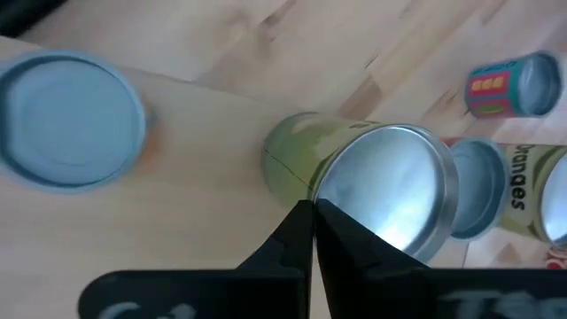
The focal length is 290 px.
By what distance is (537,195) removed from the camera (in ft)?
0.561

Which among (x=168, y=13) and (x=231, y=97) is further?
(x=168, y=13)

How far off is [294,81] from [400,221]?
17.4 cm

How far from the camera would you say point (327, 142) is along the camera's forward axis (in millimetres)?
120

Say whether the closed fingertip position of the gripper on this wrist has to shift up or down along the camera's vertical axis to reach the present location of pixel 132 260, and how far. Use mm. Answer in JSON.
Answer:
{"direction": "down", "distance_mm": 48}

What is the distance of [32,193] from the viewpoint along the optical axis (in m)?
0.171

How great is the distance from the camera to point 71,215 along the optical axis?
0.179 meters

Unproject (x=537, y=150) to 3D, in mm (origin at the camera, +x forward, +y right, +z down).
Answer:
(184, 163, -8)

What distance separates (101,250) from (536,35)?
0.503m

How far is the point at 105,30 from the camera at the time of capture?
0.213m

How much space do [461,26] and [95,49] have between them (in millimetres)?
355

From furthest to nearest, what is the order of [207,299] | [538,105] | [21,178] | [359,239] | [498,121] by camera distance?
[498,121]
[538,105]
[21,178]
[359,239]
[207,299]

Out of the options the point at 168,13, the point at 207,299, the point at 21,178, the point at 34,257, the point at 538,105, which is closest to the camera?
the point at 207,299

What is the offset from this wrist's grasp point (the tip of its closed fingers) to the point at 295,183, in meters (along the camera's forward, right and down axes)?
(0.016, -0.006, -0.010)

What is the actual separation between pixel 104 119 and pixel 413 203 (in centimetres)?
14.6

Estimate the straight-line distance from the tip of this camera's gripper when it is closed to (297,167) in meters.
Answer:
0.026

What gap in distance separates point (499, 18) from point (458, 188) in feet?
1.027

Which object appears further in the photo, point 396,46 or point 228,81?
point 396,46

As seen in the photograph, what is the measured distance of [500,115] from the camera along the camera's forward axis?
0.996 ft

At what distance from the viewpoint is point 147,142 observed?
18.8cm

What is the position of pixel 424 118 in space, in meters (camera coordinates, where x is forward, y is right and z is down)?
(0.310, 0.150, -0.048)

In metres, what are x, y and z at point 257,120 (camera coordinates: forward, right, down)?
(0.211, -0.021, -0.031)

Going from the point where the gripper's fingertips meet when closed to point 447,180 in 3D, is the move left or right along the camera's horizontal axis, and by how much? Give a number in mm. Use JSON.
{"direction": "right", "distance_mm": 63}

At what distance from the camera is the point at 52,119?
12.7cm

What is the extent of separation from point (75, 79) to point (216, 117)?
0.087 meters

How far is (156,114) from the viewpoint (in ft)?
0.621
